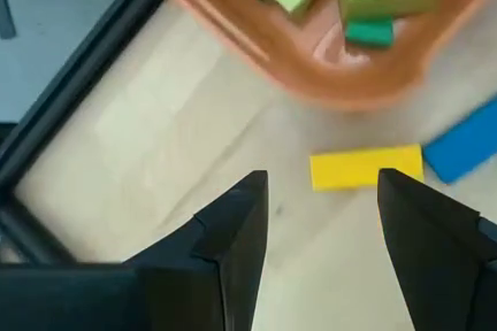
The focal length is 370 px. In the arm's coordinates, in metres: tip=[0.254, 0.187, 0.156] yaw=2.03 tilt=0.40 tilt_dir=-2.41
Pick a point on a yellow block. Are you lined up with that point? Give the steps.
Yellow block: at (365, 167)
Spot straight below the gripper: (328, 162)
Gap right in the image ≈ 0.025 m
Gap up in the image ≈ -0.003 m
Image right, in the arm's axes = (cos(yaw), sin(yaw)) = (cos(2.03), sin(2.03)) = (-0.443, 0.896)
Image up, in the arm's axes = (-sin(yaw), cos(yaw)) = (-0.896, -0.443)
Move = gap right × image right + gap up × image up = 0.025 × (-0.443, 0.896) + (-0.003) × (-0.896, -0.443) = (-0.008, 0.024) m
Goal = tip + move = (0.254, 0.187) + (-0.008, 0.024) = (0.246, 0.211) m
Length of the move = √((-0.008)² + 0.024²) = 0.025 m
Lined up (within 0.02 m)? 0.025 ≥ 0.02, so no
